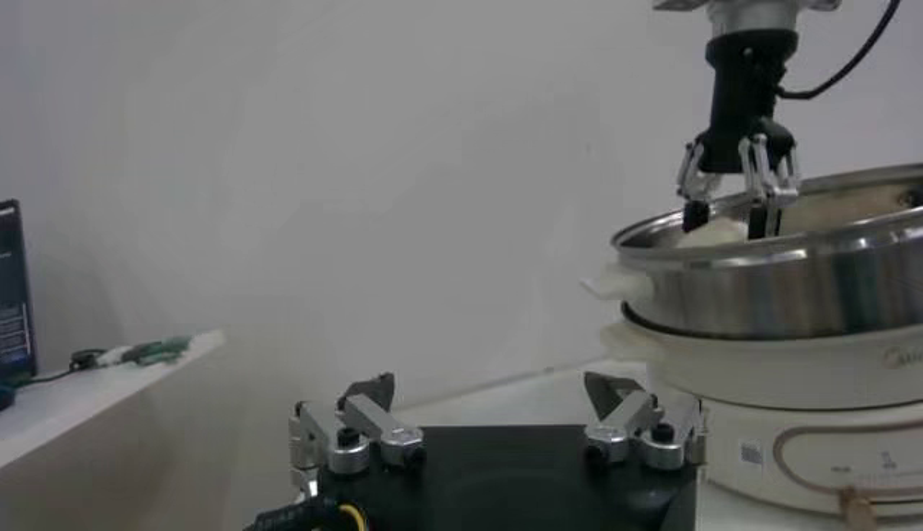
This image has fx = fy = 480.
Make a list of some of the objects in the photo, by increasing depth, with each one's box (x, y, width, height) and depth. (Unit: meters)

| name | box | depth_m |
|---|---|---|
| stainless steel steamer pot | [613, 164, 310, 175] | 0.298 |
| white electric cooker | [587, 166, 336, 356] | 0.323 |
| black monitor | [0, 201, 37, 183] | 0.633 |

